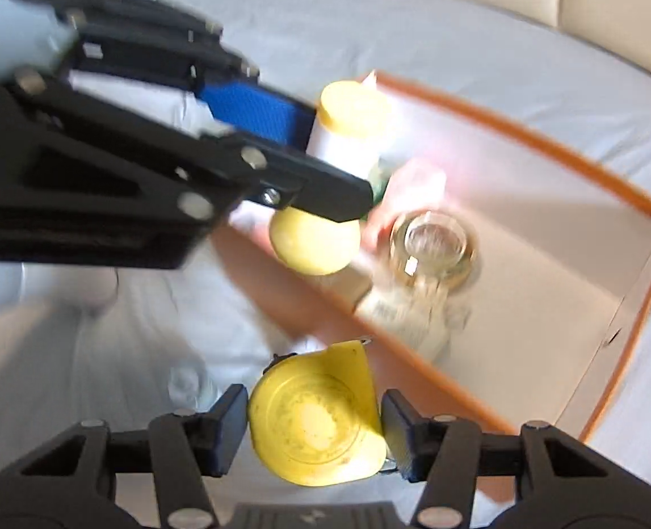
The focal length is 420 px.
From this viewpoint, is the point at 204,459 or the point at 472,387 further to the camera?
the point at 472,387

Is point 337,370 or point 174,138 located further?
point 337,370

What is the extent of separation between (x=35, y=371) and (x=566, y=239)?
0.539 metres

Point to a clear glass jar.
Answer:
[435, 248]

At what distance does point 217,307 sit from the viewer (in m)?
0.380

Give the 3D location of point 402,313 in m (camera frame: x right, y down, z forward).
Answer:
(0.063, 0.039, 0.341)

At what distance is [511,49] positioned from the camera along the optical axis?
692 millimetres

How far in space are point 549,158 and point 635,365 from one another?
7.95 inches

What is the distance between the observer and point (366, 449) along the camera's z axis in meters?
0.117

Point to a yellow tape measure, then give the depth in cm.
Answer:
(318, 424), 12.0 cm

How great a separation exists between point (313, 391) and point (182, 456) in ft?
0.192

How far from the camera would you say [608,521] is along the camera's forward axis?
46mm

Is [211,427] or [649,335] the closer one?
[211,427]

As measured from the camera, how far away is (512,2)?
0.729 meters

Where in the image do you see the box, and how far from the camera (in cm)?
(625, 186), 25.9 cm

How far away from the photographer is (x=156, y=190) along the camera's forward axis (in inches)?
3.42

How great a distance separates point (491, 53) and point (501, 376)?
632 millimetres

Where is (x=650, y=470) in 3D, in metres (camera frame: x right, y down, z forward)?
(0.273, 0.163, 0.239)

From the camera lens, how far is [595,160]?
476mm

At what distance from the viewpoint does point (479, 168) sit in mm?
370
